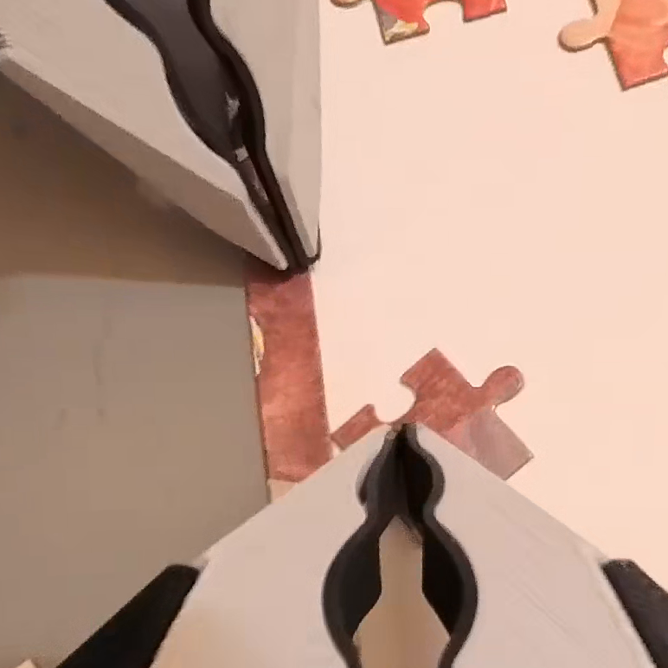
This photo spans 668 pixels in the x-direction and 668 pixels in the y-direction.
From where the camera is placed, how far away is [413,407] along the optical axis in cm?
15.8

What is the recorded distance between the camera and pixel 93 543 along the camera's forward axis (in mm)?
162

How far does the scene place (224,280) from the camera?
0.590ft

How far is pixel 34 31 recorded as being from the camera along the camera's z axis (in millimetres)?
136

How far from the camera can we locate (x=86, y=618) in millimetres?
155

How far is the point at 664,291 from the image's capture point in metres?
0.16

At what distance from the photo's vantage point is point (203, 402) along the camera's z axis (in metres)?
0.17
